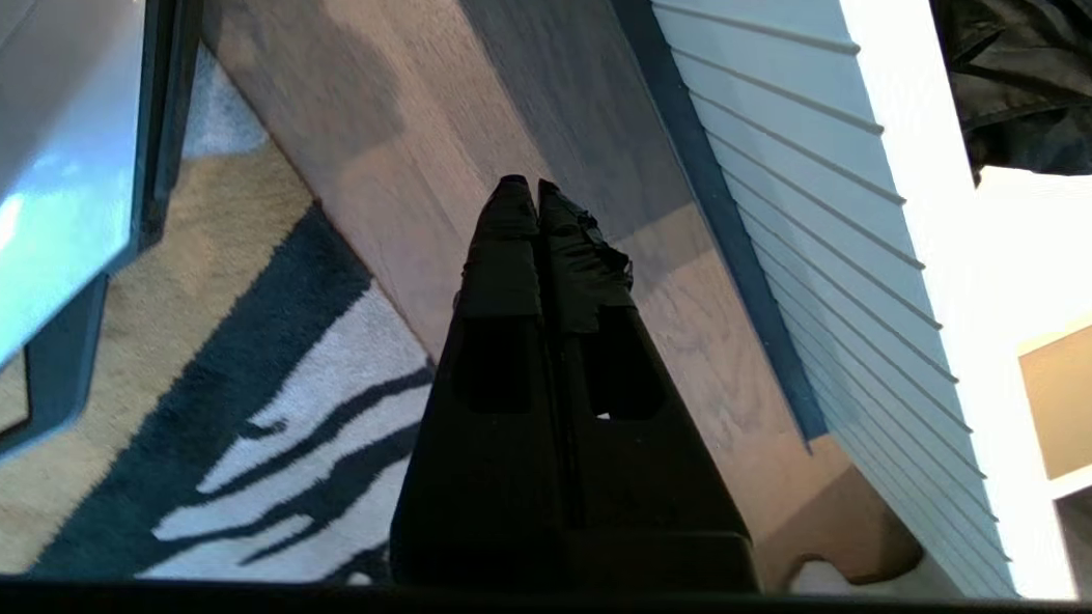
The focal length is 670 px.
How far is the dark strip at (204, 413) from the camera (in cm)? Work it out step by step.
Actual size ~ 7.9 cm
Opposite edges: (171, 388), (235, 437)
Size in pixels = sqrt((235 - 171)**2 + (437 - 388)**2) = 81 px
Depth = focal length * actual size / size in pixels = 670 * 7.9 / 81 = 65.3 cm
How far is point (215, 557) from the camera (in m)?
0.723
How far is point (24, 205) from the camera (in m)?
0.316
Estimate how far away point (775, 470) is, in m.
0.740
